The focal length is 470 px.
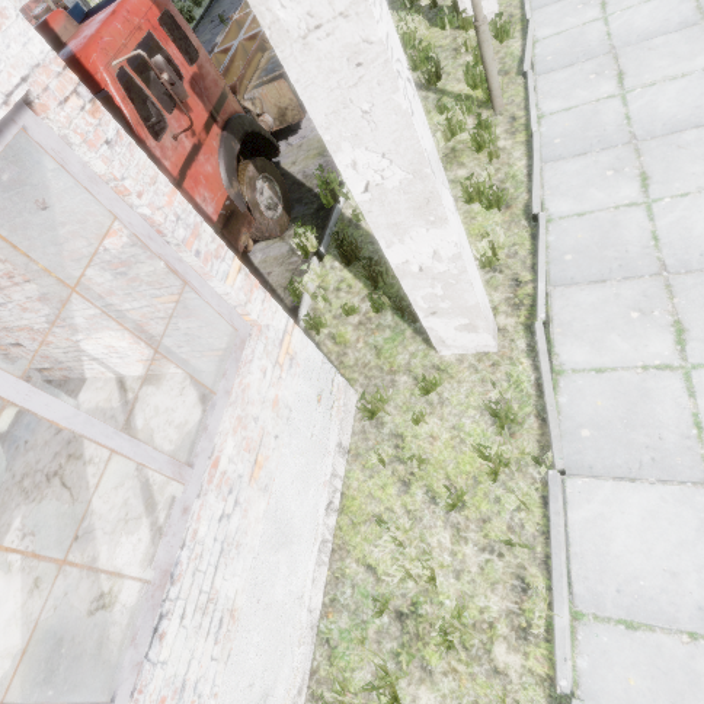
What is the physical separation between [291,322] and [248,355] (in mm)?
666

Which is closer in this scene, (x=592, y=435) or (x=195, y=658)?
(x=195, y=658)

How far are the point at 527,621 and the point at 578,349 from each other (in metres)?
2.39

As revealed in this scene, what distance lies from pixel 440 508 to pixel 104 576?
305cm

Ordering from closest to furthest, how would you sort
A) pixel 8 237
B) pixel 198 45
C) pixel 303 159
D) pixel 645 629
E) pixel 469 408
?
1. pixel 8 237
2. pixel 645 629
3. pixel 469 408
4. pixel 198 45
5. pixel 303 159

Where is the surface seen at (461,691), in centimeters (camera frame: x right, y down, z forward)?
(79, 251, 372)

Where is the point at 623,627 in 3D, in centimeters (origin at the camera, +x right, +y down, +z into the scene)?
(186, 190, 356)

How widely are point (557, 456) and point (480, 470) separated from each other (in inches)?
26.3

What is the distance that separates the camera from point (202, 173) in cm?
573

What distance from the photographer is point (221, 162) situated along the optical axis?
6.03 meters

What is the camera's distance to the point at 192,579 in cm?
298

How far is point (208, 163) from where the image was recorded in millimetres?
5841

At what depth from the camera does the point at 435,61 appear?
25.6ft

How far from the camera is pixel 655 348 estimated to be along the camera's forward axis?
442 centimetres

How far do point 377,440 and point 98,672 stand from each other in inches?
121

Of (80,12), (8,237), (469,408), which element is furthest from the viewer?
(80,12)

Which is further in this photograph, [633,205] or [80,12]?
[80,12]

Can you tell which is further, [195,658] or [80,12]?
[80,12]

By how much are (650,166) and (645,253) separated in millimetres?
1259

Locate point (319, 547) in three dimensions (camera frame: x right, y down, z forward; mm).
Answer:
(-326, 1803, 4433)

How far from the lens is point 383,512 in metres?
4.62

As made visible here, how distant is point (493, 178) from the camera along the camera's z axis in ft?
20.7

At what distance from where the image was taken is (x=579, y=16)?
24.2 ft
